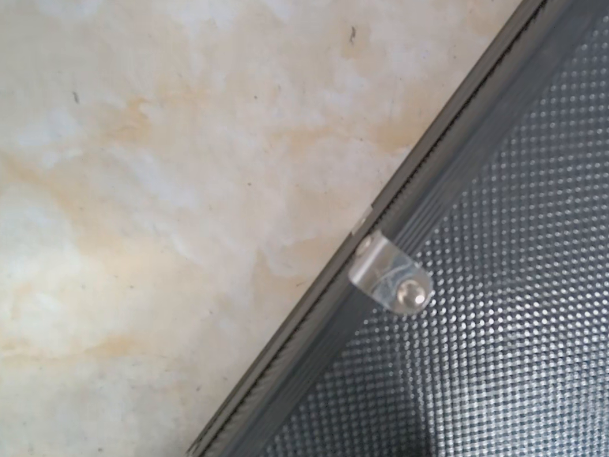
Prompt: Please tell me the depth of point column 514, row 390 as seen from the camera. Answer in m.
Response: roughly 0.079 m

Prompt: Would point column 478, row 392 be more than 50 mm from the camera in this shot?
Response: yes

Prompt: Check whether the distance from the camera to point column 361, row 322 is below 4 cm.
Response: no

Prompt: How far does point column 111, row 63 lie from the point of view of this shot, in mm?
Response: roughly 132 mm

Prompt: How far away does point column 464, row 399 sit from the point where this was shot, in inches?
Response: roughly 3.1 in

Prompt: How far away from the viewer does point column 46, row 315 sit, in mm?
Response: roughly 153 mm

